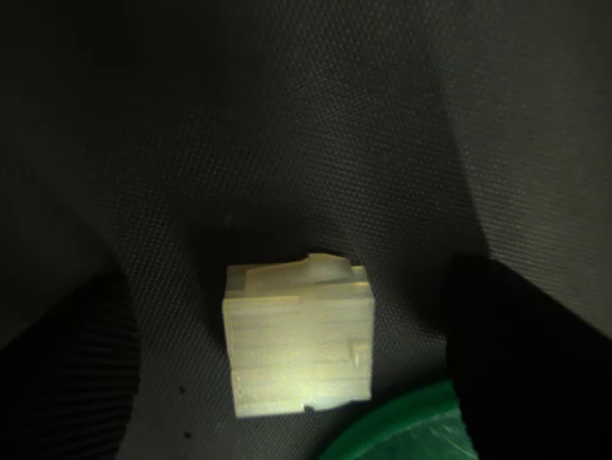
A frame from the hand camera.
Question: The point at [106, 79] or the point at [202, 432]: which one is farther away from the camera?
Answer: point at [202, 432]

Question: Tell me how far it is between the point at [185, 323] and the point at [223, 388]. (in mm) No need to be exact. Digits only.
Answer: 30

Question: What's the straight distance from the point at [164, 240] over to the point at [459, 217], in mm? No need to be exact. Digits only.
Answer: 98

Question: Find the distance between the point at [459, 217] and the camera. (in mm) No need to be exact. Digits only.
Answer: 98

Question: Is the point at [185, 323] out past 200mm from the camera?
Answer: no

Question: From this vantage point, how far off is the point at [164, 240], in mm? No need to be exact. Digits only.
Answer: 92

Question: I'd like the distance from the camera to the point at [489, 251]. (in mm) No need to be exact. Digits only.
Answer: 100

